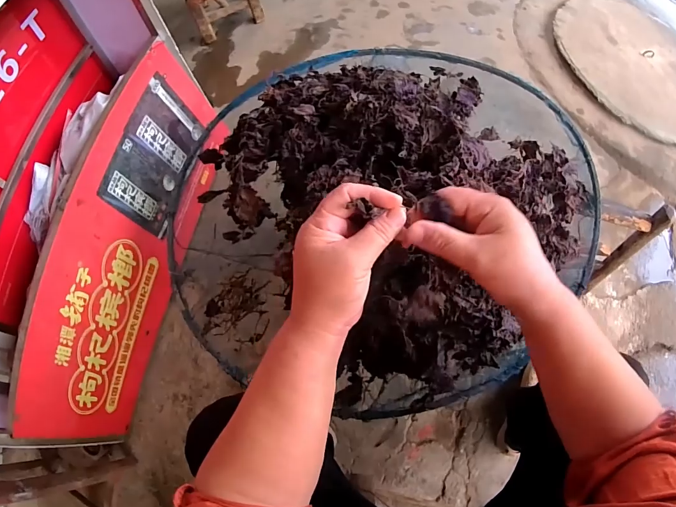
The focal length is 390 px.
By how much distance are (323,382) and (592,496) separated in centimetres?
28.9

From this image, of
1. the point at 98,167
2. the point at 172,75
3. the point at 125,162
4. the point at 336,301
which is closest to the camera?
the point at 336,301

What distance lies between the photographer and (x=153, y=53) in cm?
73.9

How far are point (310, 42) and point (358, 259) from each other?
1163 millimetres

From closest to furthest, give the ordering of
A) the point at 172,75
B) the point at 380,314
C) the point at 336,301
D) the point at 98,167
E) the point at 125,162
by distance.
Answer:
the point at 336,301
the point at 380,314
the point at 98,167
the point at 125,162
the point at 172,75

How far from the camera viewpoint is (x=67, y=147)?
72.7 cm

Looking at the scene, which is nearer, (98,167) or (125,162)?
(98,167)

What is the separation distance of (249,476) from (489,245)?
11.16 inches

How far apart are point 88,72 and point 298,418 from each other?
40.37 inches

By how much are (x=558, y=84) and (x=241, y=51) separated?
111.3cm

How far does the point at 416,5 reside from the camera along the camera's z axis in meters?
1.251

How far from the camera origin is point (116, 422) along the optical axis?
79.9 centimetres

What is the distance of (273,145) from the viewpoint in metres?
0.582

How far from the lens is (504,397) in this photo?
2.645 ft

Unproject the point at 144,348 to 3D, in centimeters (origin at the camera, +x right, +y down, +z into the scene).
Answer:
(-48.6, 24.6, 88.0)

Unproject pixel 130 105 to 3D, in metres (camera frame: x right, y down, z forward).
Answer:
(-0.454, -0.296, 0.713)

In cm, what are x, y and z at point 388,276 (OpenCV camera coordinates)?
(5.8, 2.6, 45.5)

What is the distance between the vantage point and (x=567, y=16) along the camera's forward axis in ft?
3.737

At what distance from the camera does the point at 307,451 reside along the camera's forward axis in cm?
31.8

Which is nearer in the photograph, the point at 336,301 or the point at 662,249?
the point at 336,301

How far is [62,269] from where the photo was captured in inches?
24.02

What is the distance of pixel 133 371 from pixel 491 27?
157.9cm

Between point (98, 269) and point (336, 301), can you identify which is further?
point (98, 269)
